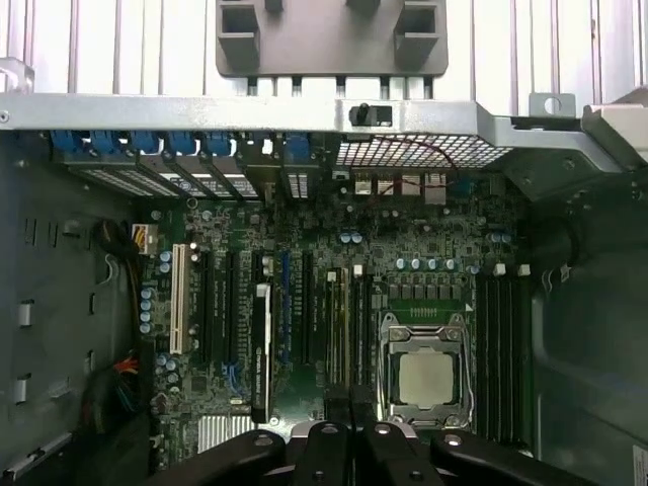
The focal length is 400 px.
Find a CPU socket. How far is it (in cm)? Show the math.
Pixel: (425, 377)
Edges: (426, 324), (426, 426)
Span in the image = 426 − 324 = 102 px
Physical span ≈ 8.2 cm
Depth = focal length × physical span ÷ span in the image = 400 × 8.2 ÷ 102 = 32.2 cm
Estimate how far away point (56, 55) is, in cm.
35.3
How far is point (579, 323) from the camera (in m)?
0.280
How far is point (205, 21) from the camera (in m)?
0.359
